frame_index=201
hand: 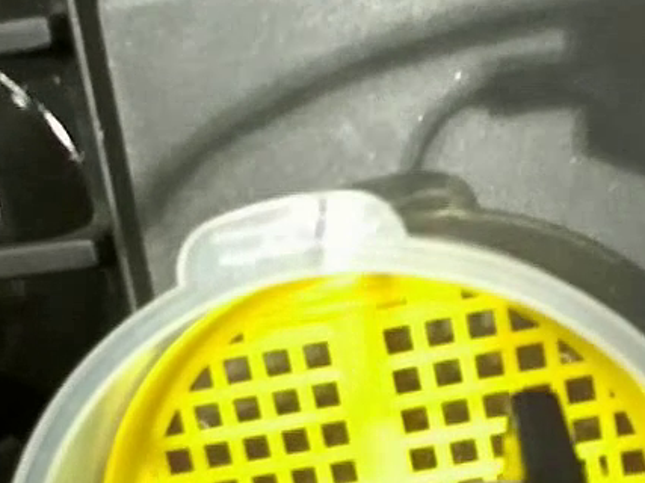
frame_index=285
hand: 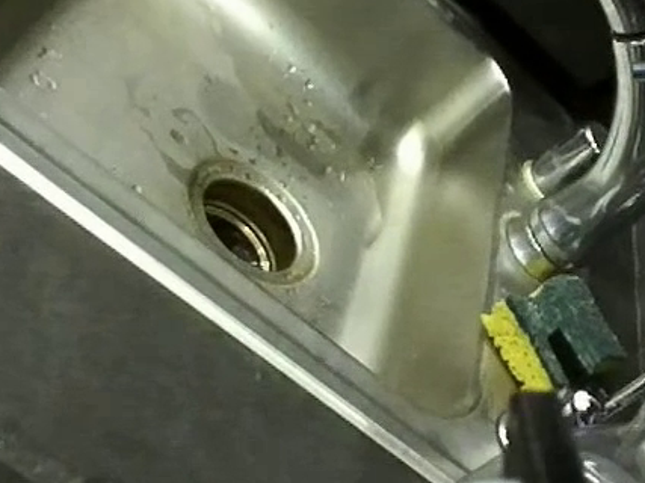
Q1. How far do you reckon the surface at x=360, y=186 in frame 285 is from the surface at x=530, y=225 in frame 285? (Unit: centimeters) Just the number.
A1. 20.6

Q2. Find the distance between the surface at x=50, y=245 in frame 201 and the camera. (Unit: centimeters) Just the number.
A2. 32.6

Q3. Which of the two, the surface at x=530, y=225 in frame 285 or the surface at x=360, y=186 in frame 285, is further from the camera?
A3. surface at x=360, y=186 in frame 285

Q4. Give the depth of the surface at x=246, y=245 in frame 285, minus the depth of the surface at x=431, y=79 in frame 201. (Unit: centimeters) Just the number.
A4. 52.6

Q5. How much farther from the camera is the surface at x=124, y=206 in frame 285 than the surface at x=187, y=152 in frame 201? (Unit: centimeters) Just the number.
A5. 22.7

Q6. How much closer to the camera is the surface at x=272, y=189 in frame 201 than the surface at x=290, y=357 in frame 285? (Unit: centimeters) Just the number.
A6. 24.0

